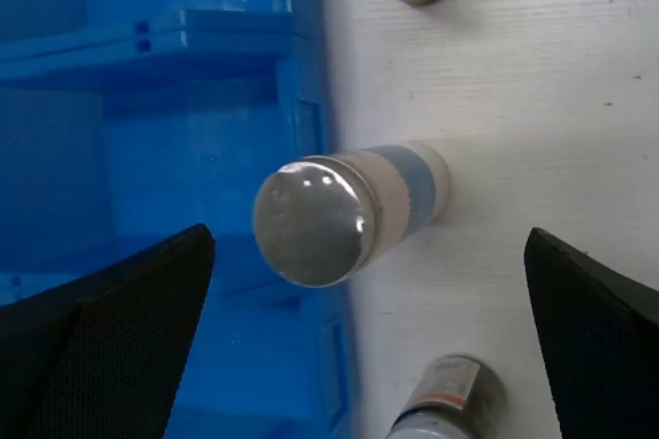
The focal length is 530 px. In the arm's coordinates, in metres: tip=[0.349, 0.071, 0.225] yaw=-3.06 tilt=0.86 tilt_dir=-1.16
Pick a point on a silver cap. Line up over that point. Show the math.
Silver cap: pixel (314, 210)
Where the gripper would land: (492, 177)
Offset right in the picture ≈ -0.052 m
Offset up in the picture ≈ -0.005 m
Picture right, in the arm's axes = (cos(yaw), sin(yaw)) = (cos(-3.06), sin(-3.06)) = (-0.997, -0.082)
Picture up, in the arm's axes = (-sin(yaw), cos(yaw)) = (0.082, -0.997)
Move = offset right × picture right + offset up × picture up = -0.052 × (-0.997, -0.082) + (-0.005) × (0.082, -0.997) = (0.051, 0.009) m
Goal = tip + move = (0.349, 0.071) + (0.051, 0.009) = (0.400, 0.080) m
Length of the move = √(0.051² + 0.009²) = 0.052 m
Lined up before moving (within 0.02 m)? 0.052 ≥ 0.02, so no
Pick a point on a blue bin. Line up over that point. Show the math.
Blue bin: pixel (143, 39)
Where the gripper would land: (492, 177)
Offset right in the picture ≈ -0.180 m
Offset up in the picture ≈ 0.080 m
Picture right, in the arm's axes = (cos(yaw), sin(yaw)) = (cos(-3.06), sin(-3.06)) = (-0.997, -0.082)
Picture up, in the arm's axes = (-sin(yaw), cos(yaw)) = (0.082, -0.997)
Move = offset right × picture right + offset up × picture up = -0.180 × (-0.997, -0.082) + 0.080 × (0.082, -0.997) = (0.186, -0.065) m
Goal = tip + move = (0.349, 0.071) + (0.186, -0.065) = (0.535, 0.006) m
Length of the move = √(0.186² + (-0.065)²) = 0.197 m
Lined up before moving (within 0.02 m)? 0.197 ≥ 0.02, so no
